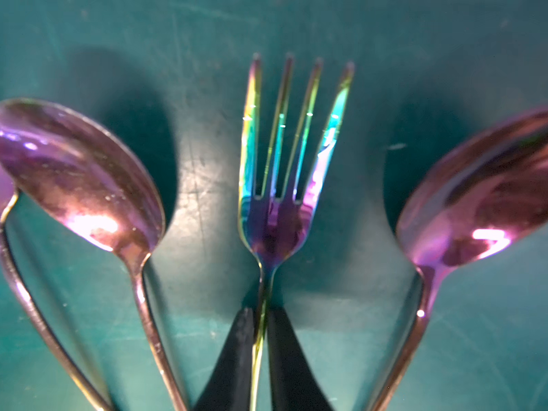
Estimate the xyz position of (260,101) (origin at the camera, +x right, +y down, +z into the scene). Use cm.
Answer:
(-0.4, -2.7, 6.4)

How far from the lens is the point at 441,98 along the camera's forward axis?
0.065 meters

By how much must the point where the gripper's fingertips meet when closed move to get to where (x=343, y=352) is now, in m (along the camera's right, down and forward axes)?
(0.038, 0.010, 0.008)

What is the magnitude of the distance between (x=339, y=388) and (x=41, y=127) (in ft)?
0.482

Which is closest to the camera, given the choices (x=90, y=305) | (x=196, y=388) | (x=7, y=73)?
(x=7, y=73)

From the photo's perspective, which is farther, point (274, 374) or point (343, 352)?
point (343, 352)

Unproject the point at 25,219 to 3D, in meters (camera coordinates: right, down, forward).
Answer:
(-0.090, 0.005, 0.075)

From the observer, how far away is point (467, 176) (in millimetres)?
66

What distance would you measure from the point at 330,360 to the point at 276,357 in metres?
0.046

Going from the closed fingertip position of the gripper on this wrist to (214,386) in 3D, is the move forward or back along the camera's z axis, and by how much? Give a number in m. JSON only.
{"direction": "back", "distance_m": 0.037}

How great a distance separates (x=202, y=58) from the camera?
0.058 metres

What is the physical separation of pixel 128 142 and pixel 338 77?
0.063m

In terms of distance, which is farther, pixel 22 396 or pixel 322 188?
pixel 22 396

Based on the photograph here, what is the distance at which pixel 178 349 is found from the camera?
0.102 m

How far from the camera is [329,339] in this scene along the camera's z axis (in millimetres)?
101

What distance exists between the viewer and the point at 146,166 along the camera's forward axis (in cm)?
6.9

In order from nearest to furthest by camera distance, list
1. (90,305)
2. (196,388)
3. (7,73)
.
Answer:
(7,73) → (90,305) → (196,388)

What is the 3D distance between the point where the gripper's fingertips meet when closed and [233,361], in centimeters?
3.0

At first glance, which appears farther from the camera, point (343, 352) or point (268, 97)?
point (343, 352)

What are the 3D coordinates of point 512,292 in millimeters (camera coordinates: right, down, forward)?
(85, 29, 91)

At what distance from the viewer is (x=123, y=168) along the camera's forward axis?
6.0 cm

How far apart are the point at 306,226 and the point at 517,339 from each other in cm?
9.7

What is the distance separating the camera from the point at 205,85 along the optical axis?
2.39 inches

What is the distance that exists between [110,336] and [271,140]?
10.9 centimetres

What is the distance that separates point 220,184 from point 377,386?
0.113 m

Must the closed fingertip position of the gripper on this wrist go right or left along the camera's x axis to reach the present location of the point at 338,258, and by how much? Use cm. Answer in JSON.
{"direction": "right", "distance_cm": 3.1}

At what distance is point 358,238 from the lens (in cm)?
8.2
